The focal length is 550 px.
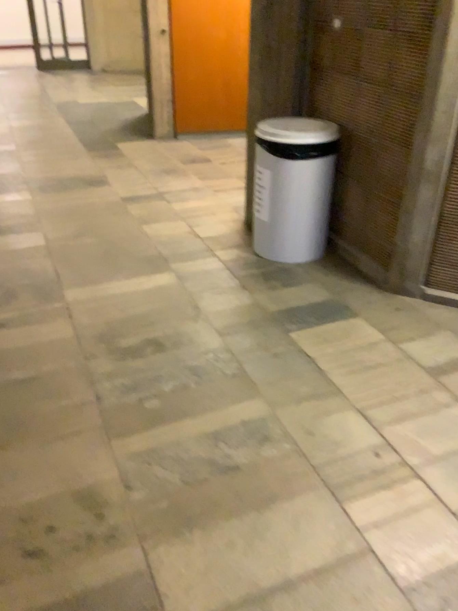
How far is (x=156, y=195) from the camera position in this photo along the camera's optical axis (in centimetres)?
422

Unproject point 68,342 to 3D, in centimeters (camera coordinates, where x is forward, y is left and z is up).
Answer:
(249, 72, -16)

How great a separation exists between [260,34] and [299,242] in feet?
3.97

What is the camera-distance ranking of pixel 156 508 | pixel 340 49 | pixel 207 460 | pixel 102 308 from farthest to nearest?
pixel 340 49 > pixel 102 308 > pixel 207 460 > pixel 156 508

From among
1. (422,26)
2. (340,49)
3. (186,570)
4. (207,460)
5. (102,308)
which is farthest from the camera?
(340,49)

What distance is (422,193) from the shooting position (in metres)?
2.56

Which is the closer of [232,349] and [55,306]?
[232,349]

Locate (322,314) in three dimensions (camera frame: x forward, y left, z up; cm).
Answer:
(270, -46, -4)

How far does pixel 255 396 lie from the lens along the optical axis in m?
2.17

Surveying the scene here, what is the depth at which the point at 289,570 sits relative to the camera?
1517 millimetres

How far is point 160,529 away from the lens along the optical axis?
163 centimetres

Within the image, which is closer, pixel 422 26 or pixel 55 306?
pixel 422 26

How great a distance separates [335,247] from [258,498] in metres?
1.90

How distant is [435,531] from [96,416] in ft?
3.97

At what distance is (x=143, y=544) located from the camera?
159cm

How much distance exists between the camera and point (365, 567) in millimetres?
1527

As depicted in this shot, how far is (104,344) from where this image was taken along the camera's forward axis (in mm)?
2471

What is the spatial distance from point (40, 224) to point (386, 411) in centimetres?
265

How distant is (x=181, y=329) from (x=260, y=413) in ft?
2.23

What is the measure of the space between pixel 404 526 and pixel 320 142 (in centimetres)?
192

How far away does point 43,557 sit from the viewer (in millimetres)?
1554

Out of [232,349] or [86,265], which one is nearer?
[232,349]

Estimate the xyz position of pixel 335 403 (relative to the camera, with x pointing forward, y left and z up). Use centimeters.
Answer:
(212, -41, -38)
